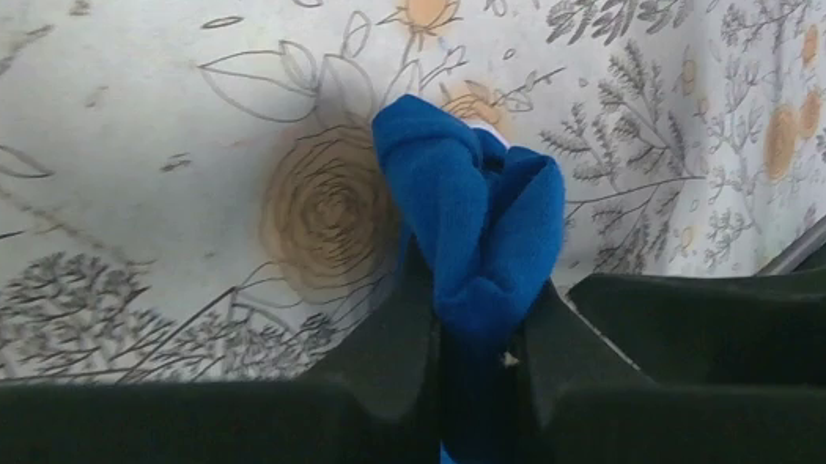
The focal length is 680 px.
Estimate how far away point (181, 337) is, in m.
0.13
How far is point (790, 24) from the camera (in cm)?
32.9
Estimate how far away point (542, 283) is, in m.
0.11
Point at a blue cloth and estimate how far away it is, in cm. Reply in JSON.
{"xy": [475, 189], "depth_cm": 11.5}
